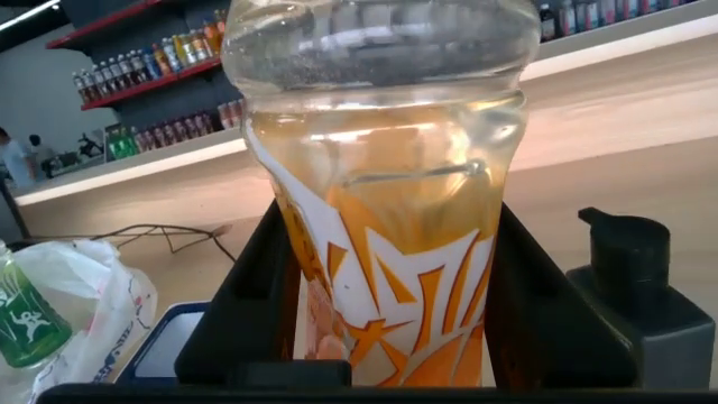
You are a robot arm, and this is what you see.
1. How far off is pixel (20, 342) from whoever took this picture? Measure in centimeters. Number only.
44.7
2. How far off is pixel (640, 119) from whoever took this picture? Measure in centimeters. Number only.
50.1
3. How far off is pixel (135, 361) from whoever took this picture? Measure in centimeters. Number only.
32.5
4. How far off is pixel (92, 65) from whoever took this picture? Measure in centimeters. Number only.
232.9
